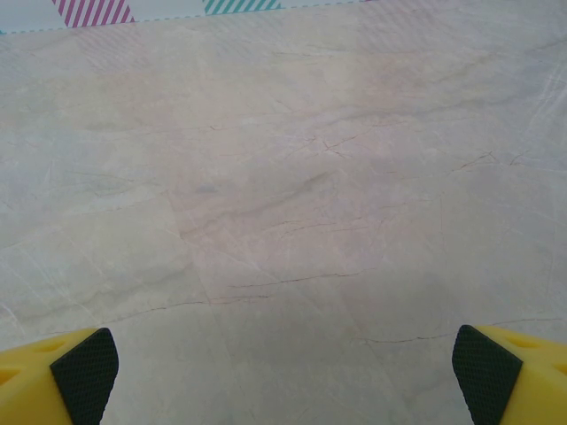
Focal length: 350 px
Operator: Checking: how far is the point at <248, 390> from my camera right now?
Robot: Looks like 14.5 centimetres.
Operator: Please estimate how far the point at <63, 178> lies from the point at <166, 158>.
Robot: That's roughly 7.3 centimetres.
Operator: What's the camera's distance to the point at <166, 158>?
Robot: The point at <166, 158> sits about 24.0 centimetres away.
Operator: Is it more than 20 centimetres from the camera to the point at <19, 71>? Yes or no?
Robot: yes
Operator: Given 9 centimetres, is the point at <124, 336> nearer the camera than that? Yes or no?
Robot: no
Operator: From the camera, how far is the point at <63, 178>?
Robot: That's 23.9 centimetres.
